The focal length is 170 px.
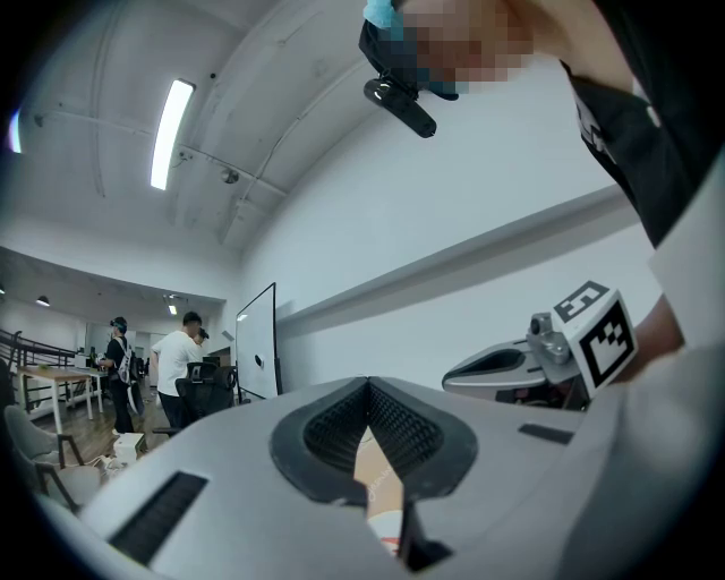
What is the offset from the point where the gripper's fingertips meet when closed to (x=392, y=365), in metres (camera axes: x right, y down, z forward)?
(0.154, 0.364, 0.797)

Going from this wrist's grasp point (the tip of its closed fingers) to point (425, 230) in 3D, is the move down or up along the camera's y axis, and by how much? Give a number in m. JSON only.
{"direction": "up", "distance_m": 0.335}

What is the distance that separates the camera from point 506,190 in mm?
538

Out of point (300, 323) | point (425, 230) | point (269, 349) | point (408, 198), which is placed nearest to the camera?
point (425, 230)

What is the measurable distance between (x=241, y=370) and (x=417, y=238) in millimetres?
2177

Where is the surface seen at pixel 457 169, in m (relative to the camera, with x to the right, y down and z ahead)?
(0.467, -0.611, 0.687)

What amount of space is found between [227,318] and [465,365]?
329.6 centimetres

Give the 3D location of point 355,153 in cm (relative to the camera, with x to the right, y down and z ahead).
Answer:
(-7.1, -115.9, 120.9)

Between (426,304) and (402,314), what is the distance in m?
0.14

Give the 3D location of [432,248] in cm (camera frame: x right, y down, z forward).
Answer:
(30.1, -18.7, 71.0)

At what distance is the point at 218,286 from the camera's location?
2.42 m

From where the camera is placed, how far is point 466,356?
68.6 centimetres

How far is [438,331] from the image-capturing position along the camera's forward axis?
78.5 cm

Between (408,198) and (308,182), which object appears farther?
(308,182)

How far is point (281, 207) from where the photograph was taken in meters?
1.94

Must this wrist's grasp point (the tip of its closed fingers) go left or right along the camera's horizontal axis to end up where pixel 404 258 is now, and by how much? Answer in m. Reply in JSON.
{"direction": "right", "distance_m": 0.186}

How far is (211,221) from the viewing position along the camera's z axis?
2.24m

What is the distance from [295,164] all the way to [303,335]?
1857 mm

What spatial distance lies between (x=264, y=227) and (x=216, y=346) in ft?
13.38

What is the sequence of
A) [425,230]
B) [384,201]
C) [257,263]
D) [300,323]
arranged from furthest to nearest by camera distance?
[257,263] > [300,323] > [384,201] > [425,230]

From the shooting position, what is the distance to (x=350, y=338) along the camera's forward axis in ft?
3.67

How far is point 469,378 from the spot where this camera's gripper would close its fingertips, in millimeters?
118

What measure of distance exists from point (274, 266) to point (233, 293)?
64.92 inches

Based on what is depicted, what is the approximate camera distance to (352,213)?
106.9 centimetres

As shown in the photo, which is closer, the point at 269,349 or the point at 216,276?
the point at 269,349

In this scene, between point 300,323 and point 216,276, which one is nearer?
point 300,323

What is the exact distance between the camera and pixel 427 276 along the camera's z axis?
86.2 centimetres
